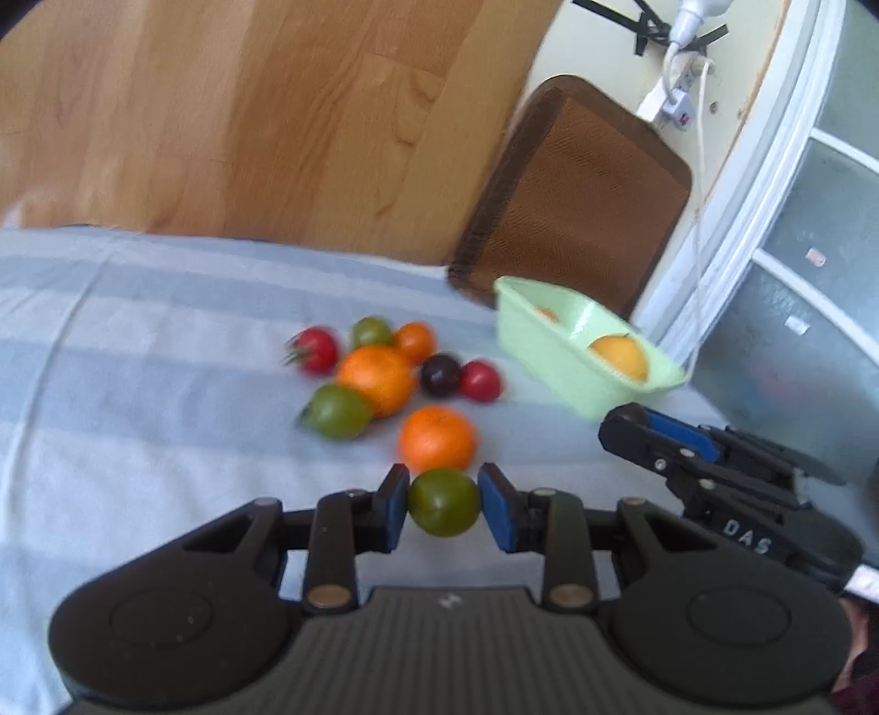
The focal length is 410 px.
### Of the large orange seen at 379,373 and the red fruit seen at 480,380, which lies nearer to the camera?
the large orange

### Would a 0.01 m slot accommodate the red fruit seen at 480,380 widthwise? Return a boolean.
false

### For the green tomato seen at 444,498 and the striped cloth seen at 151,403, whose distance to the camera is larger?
the striped cloth

